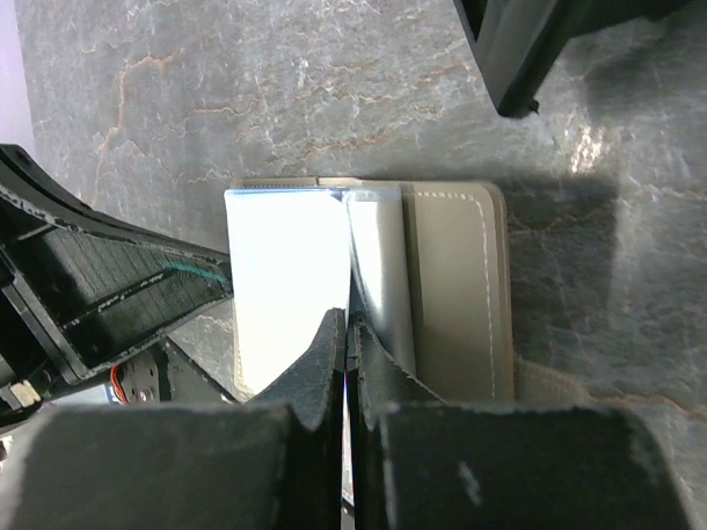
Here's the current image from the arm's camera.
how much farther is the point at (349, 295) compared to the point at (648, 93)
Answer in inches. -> around 2.1 in
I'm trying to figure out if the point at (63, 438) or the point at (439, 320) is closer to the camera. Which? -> the point at (63, 438)
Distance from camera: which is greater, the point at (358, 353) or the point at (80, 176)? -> the point at (80, 176)
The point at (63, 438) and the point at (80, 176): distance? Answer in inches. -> around 17.3 in
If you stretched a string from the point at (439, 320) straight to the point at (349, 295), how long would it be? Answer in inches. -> around 1.2 in
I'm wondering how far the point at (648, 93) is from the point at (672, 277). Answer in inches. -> around 1.6 in
